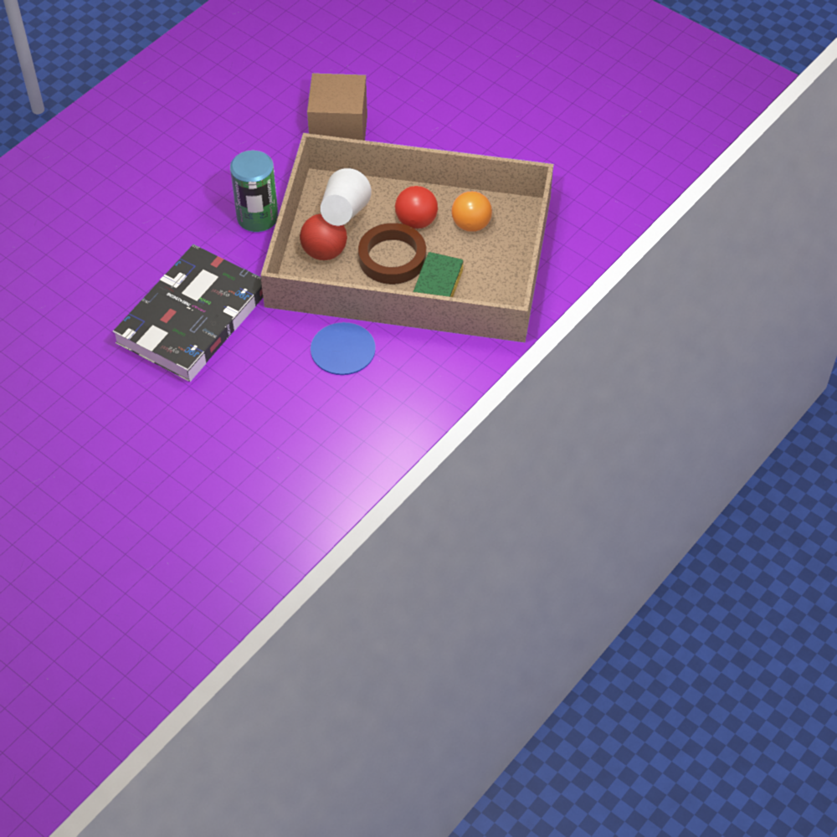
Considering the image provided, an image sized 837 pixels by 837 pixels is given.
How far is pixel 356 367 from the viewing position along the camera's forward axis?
8.152ft

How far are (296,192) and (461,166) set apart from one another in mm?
264

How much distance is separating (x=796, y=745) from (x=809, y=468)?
23.11 inches

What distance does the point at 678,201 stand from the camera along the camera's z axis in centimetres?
208.6

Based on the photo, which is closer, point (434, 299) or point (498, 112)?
point (434, 299)

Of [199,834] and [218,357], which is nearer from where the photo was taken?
[199,834]

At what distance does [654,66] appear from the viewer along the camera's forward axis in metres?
2.862

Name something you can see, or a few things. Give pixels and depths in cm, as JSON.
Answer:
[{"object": "sponge", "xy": [439, 275], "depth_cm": 255.5}, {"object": "can", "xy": [254, 191], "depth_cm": 256.5}]

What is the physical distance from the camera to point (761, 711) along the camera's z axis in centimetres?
295.5

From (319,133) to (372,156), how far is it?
0.102m

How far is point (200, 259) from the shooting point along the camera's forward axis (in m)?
2.576

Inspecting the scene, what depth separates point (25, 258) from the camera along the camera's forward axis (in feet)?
8.581

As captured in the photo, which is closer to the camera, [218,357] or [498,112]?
[218,357]

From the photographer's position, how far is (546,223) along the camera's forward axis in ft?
8.709

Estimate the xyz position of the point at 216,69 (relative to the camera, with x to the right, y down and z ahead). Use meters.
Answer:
(-0.344, -0.595, 2.861)

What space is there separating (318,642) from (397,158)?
1.051 metres

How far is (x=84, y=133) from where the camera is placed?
9.097ft

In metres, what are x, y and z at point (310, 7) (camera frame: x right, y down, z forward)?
(-0.190, -0.721, 2.950)
